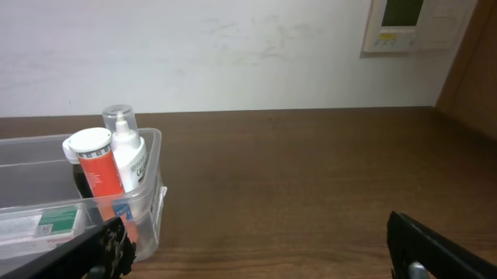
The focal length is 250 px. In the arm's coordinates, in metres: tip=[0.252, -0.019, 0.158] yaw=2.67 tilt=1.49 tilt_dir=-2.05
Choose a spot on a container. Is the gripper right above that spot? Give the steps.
Container: at (40, 193)
Spot straight below the gripper: below the picture
Error right in the picture: about -0.273 m
Error up in the picture: about 0.187 m
Picture right, in the arm's axes = (cos(yaw), sin(yaw)) = (cos(2.67), sin(2.67)) = (-0.891, 0.454)
Picture up, in the arm's axes = (-sin(yaw), cos(yaw)) = (-0.454, -0.891)
Move = error right * picture right + error up * picture up = -0.273 * (-0.891, 0.454) + 0.187 * (-0.454, -0.891) = (0.158, -0.291) m
New position = tip + move = (0.252, -0.019) + (0.158, -0.291) = (0.410, -0.310) m
Distance to move = sqrt(0.158^2 + (-0.291)^2) = 0.331 m
Lined up (within 0.02 m)? 0.331 >= 0.02, so no
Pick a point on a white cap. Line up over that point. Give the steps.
White cap: at (125, 136)
Spot straight below the gripper: below the picture
Error right in the picture: about -0.125 m
Error up in the picture: about 0.162 m
Picture right, in the arm's axes = (cos(yaw), sin(yaw)) = (cos(2.67), sin(2.67)) = (-0.891, 0.454)
Picture up, in the arm's axes = (-sin(yaw), cos(yaw)) = (-0.454, -0.891)
Move = error right * picture right + error up * picture up = -0.125 * (-0.891, 0.454) + 0.162 * (-0.454, -0.891) = (0.038, -0.201) m
New position = tip + move = (0.252, -0.019) + (0.038, -0.201) = (0.290, -0.220) m
Distance to move = sqrt(0.038^2 + (-0.201)^2) = 0.205 m
Lined up to begin with (within 0.02 m)? 0.205 >= 0.02, so no
